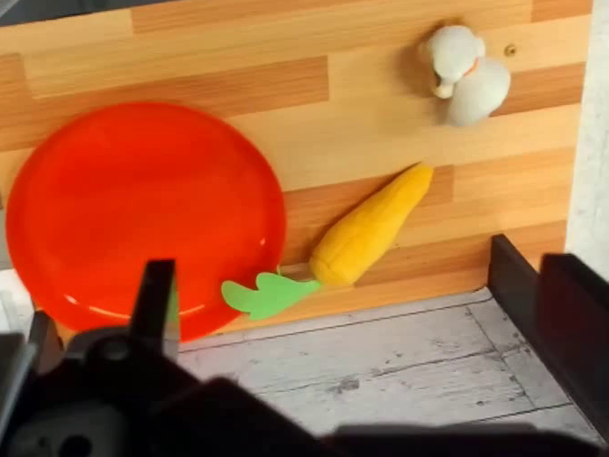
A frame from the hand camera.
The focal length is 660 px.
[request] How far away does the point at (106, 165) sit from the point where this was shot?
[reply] Around 42.8 centimetres.
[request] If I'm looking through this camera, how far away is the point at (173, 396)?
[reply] Around 9.6 centimetres.
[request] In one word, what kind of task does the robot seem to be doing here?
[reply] Manipulation
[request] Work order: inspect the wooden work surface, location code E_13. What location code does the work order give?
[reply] The location code is E_13.
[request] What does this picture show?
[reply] It shows a robot gripper's view of a red plate, a carrot-shaped soft toy and a small white toy on a wooden surface.
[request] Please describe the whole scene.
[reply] A round red plate sits on a striped wooden surface, with a yellow-orange carrot-shaped soft toy beside it whose green leafy top reaches over the plate's edge. A small white toy lies near the top right. Dark gripper parts show along the bottom of the view, and a whitish wood-plank surface is visible below the wooden one.
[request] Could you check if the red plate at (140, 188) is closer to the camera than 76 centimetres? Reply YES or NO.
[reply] YES.
